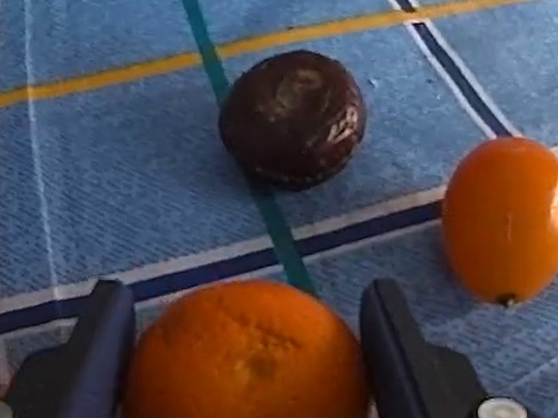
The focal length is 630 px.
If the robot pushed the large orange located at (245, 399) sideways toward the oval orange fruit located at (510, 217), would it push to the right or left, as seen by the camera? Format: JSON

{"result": "right"}

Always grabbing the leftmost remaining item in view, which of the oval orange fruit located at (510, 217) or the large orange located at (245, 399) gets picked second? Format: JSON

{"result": "the oval orange fruit"}

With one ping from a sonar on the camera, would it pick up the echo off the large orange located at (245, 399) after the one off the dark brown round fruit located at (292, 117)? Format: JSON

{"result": "no"}

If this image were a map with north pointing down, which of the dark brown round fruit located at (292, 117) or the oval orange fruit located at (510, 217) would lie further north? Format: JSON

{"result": "the oval orange fruit"}

